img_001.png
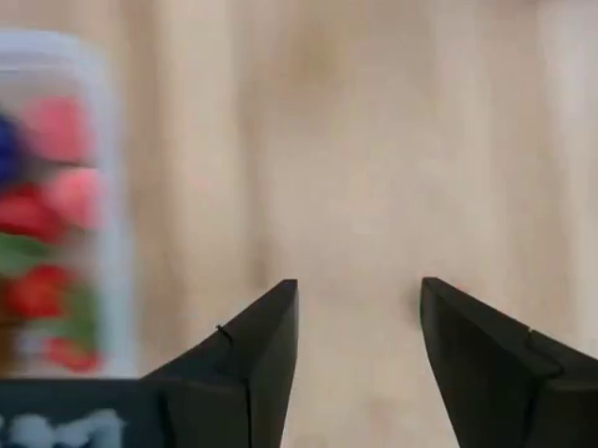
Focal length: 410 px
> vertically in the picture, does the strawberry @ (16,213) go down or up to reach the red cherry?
down
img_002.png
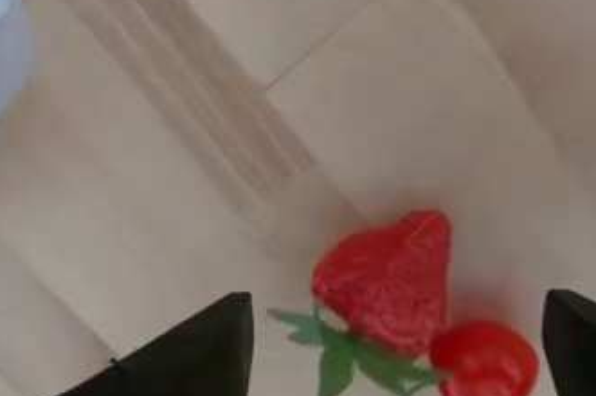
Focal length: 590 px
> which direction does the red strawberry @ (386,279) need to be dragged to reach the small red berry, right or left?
right
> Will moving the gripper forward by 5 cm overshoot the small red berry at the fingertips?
yes
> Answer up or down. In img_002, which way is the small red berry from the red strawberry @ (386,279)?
down
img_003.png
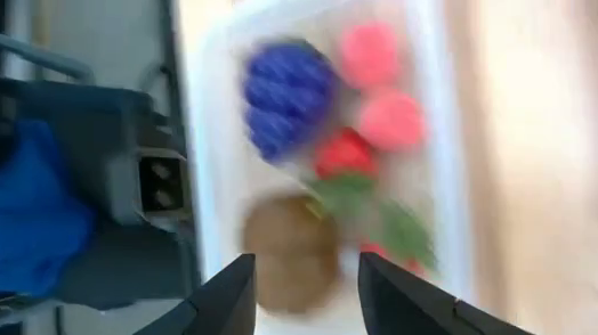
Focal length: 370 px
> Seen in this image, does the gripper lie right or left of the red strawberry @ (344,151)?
left
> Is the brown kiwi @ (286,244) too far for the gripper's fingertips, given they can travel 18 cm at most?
no
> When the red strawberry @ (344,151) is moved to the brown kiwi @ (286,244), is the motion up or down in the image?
down
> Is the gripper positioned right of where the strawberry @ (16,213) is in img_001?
yes
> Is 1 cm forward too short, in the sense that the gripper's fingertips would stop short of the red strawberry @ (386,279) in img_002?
yes
